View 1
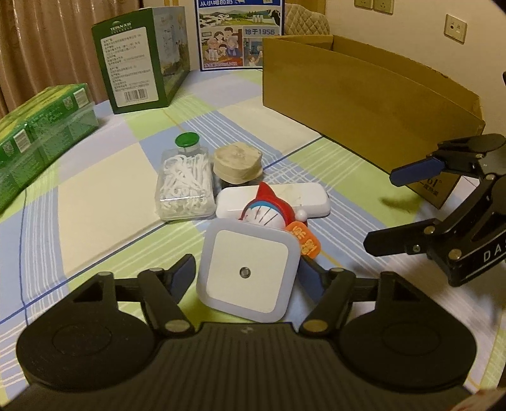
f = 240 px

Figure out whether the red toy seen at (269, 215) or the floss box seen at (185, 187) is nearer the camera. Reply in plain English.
Going with the red toy.

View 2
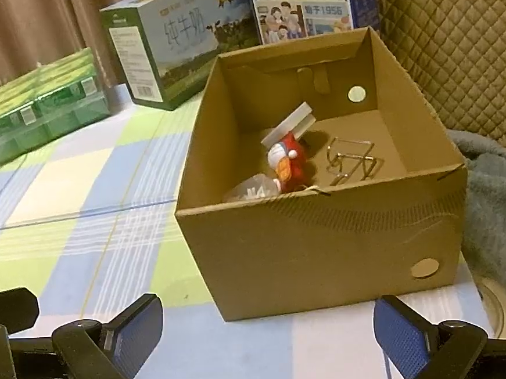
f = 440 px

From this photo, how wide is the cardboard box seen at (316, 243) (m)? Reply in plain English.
About 0.22 m across.

